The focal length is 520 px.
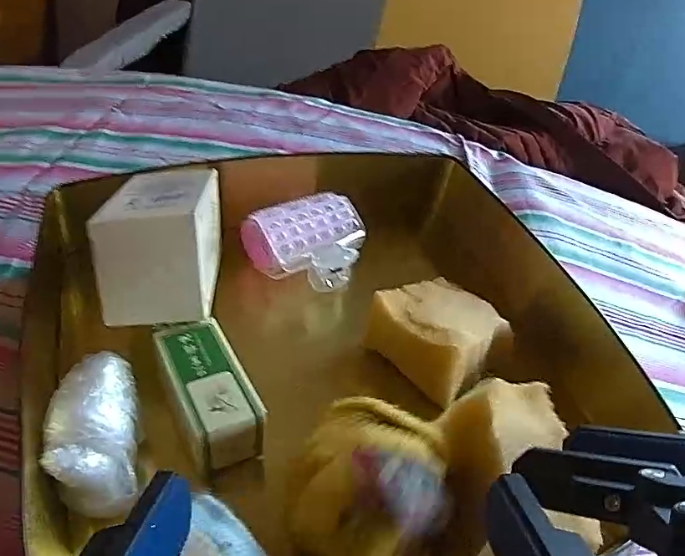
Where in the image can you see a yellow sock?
(366, 492)

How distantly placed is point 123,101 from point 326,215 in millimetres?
306

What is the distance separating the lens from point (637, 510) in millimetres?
108

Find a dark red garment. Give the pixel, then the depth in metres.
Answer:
(508,107), 0.635 metres

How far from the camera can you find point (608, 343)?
9.81 inches

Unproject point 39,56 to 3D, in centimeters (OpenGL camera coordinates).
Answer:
(-78.2, 61.0, -109.8)

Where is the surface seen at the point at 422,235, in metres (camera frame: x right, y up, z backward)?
(0.058, 0.032, -0.373)

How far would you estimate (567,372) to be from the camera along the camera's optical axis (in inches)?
10.99

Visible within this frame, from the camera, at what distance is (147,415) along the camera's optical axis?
0.222 m

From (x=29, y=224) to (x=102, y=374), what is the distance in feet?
0.610

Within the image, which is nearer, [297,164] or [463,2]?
[297,164]

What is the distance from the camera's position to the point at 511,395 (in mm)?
190

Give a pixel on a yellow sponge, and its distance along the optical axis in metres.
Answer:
(508, 417), 0.182 metres

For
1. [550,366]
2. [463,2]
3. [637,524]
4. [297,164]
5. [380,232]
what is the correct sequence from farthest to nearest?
[463,2]
[380,232]
[297,164]
[550,366]
[637,524]

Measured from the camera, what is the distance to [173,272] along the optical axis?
21.8cm

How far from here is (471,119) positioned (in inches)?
24.15

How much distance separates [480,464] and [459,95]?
583mm

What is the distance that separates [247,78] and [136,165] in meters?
0.677

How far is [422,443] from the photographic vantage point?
179mm

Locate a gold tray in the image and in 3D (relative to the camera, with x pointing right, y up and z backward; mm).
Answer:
[513, 248], at (108, 20, -314)

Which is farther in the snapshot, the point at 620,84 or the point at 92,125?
the point at 620,84
